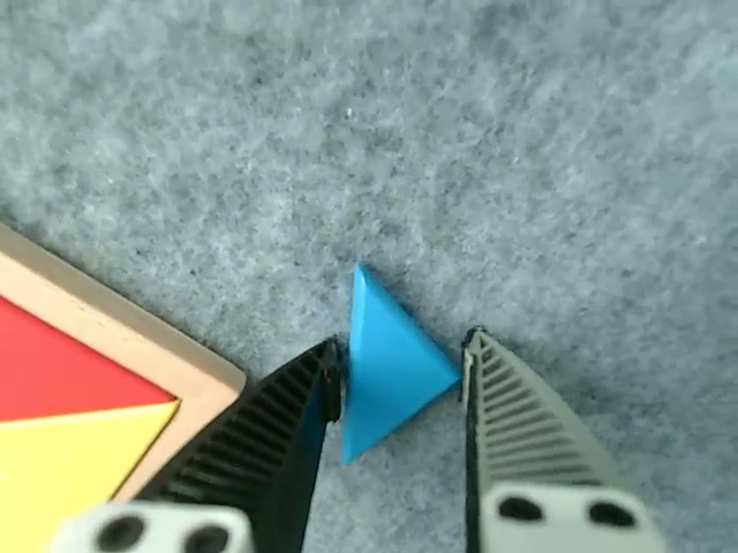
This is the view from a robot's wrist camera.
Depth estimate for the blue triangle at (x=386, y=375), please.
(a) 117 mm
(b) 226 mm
a

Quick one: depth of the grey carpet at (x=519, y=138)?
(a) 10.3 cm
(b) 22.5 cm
a

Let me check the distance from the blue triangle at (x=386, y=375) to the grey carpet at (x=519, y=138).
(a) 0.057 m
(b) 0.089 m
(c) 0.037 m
a

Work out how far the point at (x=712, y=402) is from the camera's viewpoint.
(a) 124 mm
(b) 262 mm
a

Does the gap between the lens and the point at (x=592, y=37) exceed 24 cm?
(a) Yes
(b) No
b

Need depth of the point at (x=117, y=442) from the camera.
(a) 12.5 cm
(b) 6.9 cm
a

